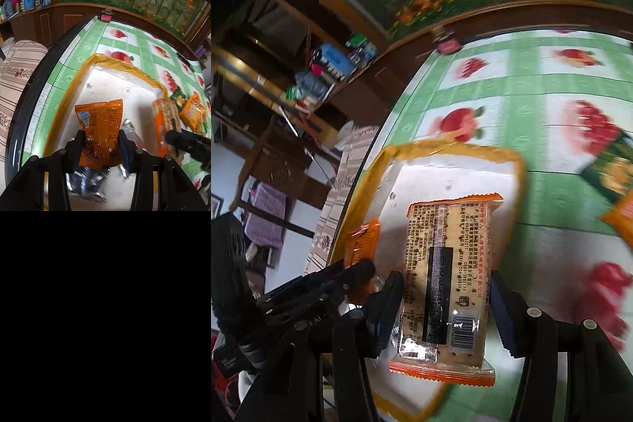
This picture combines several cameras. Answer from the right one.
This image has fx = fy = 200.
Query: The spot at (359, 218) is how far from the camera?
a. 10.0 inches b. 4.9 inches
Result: a. 10.0 inches
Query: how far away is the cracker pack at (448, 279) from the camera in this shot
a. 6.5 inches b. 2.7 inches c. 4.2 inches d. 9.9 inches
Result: c. 4.2 inches
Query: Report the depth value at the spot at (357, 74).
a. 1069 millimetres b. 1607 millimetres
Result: a. 1069 millimetres
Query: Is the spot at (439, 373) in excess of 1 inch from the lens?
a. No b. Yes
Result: b. Yes
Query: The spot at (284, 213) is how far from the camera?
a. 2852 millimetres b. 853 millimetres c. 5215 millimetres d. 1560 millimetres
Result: a. 2852 millimetres
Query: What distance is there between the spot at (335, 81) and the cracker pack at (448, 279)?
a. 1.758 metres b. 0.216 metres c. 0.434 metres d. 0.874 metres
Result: a. 1.758 metres
